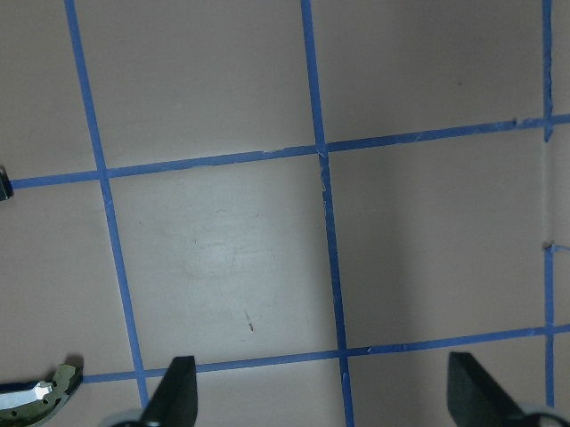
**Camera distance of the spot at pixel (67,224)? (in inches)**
Roughly 18.1 in.

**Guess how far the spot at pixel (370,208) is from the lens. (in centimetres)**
Roughly 45.6 cm.

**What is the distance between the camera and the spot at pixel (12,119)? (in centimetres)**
Roughly 43.9 cm.

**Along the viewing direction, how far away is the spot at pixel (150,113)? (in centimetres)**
Roughly 43.8 cm.

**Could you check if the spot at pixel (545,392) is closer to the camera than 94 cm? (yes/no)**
Yes.

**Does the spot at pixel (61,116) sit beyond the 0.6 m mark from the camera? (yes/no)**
No.

